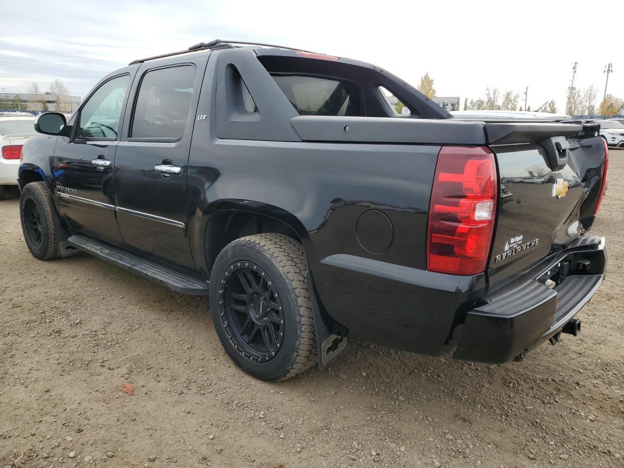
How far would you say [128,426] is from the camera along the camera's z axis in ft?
7.39

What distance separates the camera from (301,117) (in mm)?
2264

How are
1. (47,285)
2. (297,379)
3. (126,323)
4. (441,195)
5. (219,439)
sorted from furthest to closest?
(47,285) > (126,323) > (297,379) > (219,439) > (441,195)

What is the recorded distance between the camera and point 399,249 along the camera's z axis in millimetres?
1887

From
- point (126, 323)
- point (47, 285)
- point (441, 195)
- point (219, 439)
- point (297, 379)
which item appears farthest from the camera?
point (47, 285)

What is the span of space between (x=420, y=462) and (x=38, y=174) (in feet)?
14.7

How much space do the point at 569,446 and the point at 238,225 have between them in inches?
82.3

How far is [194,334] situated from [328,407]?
1.23 metres

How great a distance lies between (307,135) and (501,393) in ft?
5.85

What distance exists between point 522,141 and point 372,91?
1.79m

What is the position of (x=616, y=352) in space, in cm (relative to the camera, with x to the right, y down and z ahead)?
(199, 77, 295)

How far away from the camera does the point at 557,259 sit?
2443 millimetres

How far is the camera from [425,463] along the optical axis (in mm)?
2029

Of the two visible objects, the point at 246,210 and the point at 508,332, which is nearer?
the point at 508,332

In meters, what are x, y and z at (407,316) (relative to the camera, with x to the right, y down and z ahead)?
(0.41, 0.35, 1.94)

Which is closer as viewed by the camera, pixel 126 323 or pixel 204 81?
pixel 204 81

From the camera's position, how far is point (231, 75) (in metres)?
2.69

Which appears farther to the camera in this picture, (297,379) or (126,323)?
(126,323)

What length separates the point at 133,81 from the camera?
3.37 meters

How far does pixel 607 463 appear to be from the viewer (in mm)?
2014

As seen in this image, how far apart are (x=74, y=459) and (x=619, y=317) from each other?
3.73m

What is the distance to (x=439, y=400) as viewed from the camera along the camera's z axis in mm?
2488

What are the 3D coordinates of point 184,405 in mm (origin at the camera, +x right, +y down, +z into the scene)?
(-684, 920, 2428)
